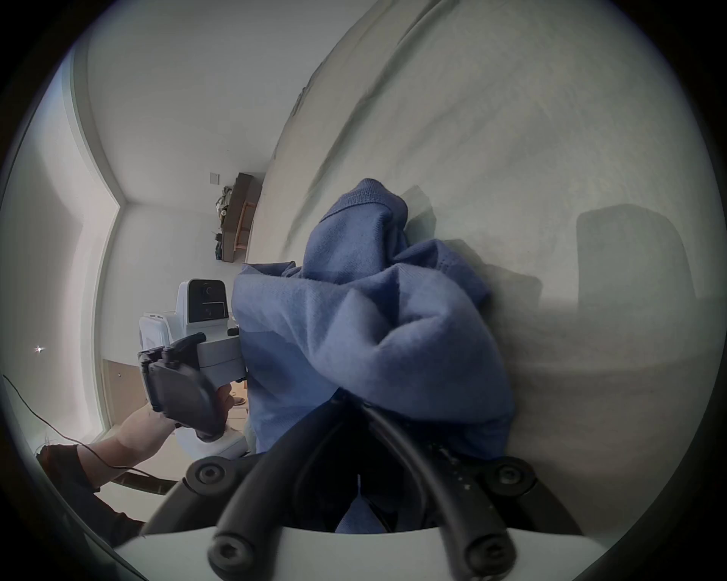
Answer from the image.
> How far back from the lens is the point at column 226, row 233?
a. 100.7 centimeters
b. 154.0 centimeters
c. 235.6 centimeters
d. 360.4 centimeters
b
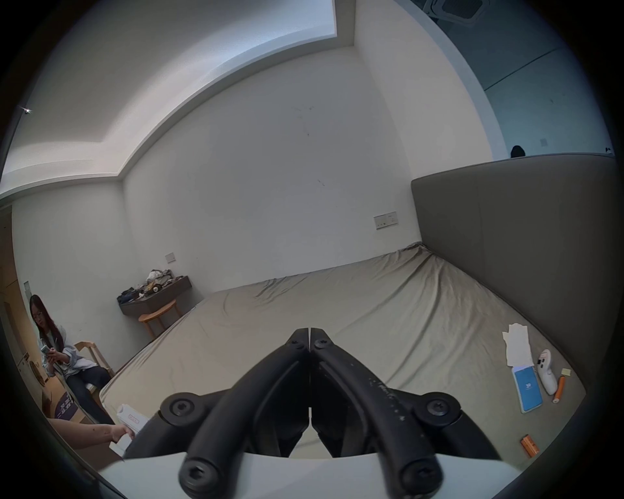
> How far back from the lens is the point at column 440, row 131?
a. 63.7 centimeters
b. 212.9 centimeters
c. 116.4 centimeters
a
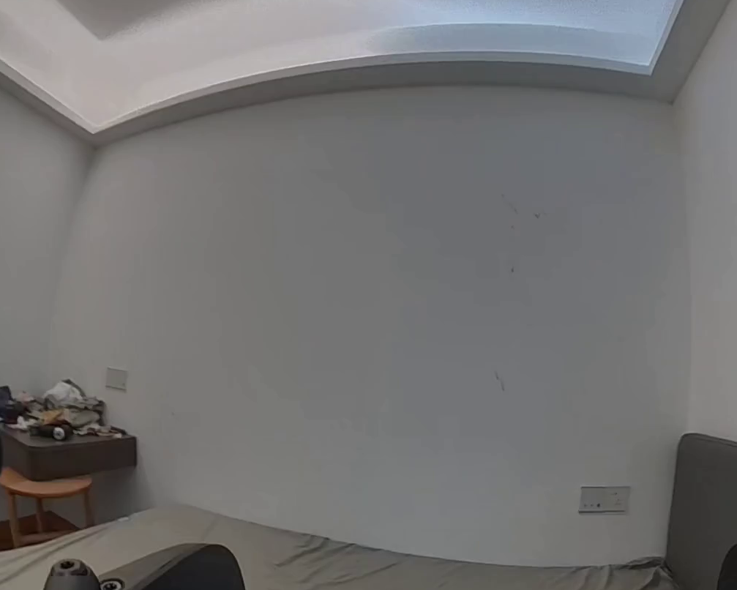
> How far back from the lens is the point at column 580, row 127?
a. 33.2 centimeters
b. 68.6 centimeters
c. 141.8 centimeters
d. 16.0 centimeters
c
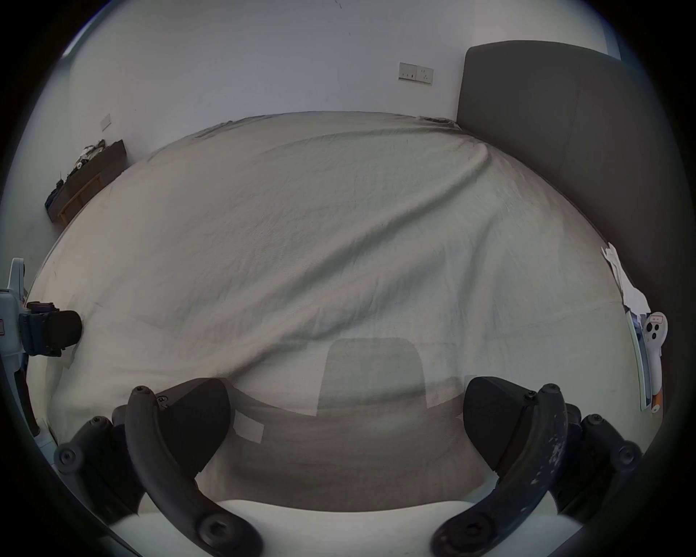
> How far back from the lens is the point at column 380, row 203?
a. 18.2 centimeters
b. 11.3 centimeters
a
